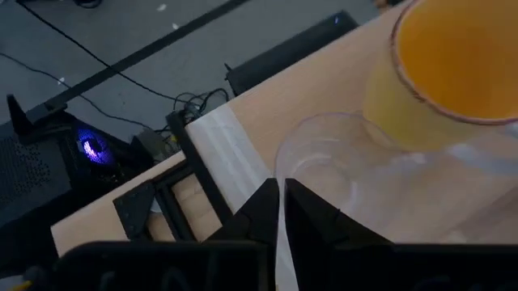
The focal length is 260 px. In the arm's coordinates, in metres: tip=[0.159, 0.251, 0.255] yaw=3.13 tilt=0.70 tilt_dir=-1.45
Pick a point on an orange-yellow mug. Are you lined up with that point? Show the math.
Orange-yellow mug: pixel (463, 75)
Where the gripper would land if lowered straight down: (289, 217)
Offset right in the picture ≈ 0.108 m
Offset up in the picture ≈ 0.074 m
Picture right, in the arm's axes = (cos(yaw), sin(yaw)) = (cos(3.13), sin(3.13)) = (-1.000, 0.012)
Picture up, in the arm's axes = (-sin(yaw), cos(yaw)) = (-0.012, -1.000)
Move = offset right · picture right + offset up · picture up = 0.108 · (-1.000, 0.012) + 0.074 · (-0.012, -1.000) = (-0.109, -0.073) m
Target = tip + move = (0.159, 0.251) + (-0.109, -0.073) = (0.050, 0.178) m
Distance to move = √((-0.109)² + (-0.073)²) = 0.131 m
Lined up (within 0.02 m)? 0.131 ≥ 0.02, so no
